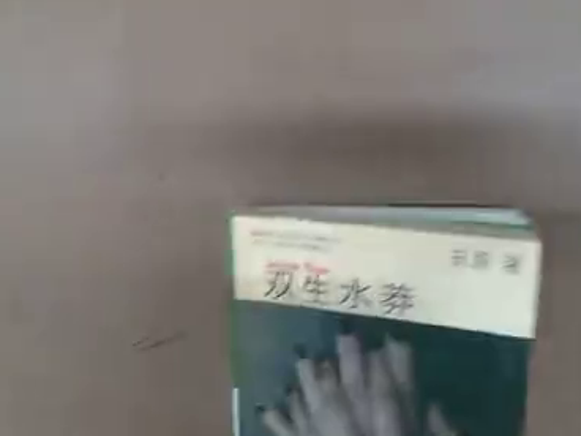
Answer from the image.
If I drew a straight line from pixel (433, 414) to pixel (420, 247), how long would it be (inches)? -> 3.7
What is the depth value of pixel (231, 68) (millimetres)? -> 394
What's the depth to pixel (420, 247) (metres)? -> 0.315
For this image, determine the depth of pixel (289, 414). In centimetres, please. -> 36.6
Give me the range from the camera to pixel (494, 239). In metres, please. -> 0.298
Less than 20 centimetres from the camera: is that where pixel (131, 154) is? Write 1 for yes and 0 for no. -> 0
